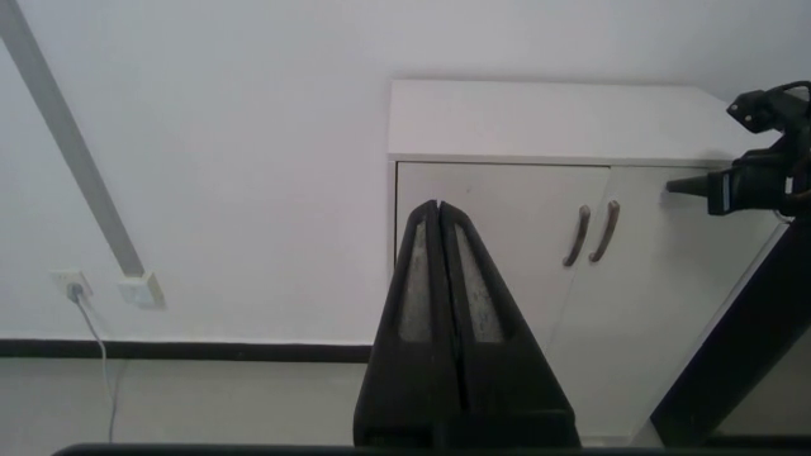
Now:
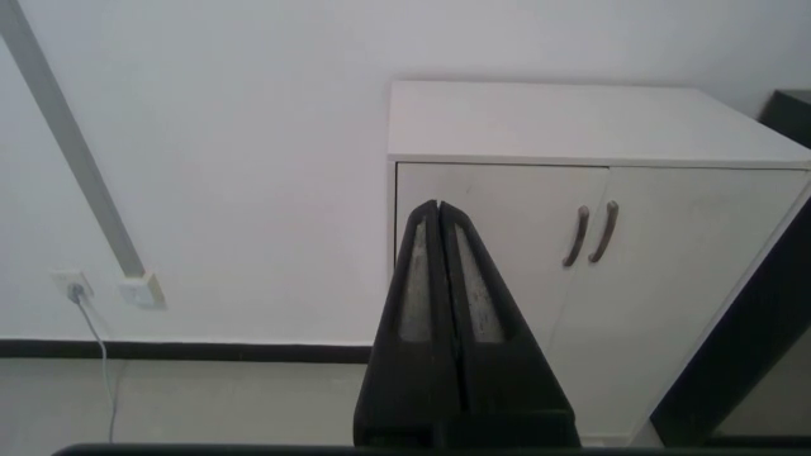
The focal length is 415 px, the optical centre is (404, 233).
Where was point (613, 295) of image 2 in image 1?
[614, 295]
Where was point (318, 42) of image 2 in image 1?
[318, 41]
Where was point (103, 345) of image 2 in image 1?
[102, 344]
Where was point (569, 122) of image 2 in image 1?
[570, 121]
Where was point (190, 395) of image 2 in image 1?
[190, 395]
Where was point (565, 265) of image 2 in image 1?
[566, 265]
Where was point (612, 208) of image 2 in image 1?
[613, 208]
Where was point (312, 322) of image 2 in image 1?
[312, 321]
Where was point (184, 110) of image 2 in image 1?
[183, 110]
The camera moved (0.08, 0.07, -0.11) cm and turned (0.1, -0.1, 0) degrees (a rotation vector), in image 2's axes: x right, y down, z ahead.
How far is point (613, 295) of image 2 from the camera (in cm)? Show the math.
In image 1: (614, 295)
Lens distortion: small
Corrected for the turn = (614, 295) rotated by (-0.1, 0.1, 0) degrees = (615, 296)
Disparity in x = 615 - 613 = 2 px, too small to triangulate
Depth by eye ≈ 53.1 cm
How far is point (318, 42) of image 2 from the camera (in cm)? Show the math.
In image 1: (318, 41)
Lens distortion: small
Corrected for the turn = (318, 41) rotated by (-0.1, 0.1, 0) degrees = (319, 42)
Disparity in x = 319 - 318 = 1 px, too small to triangulate
Depth by eye ≈ 58.4 cm
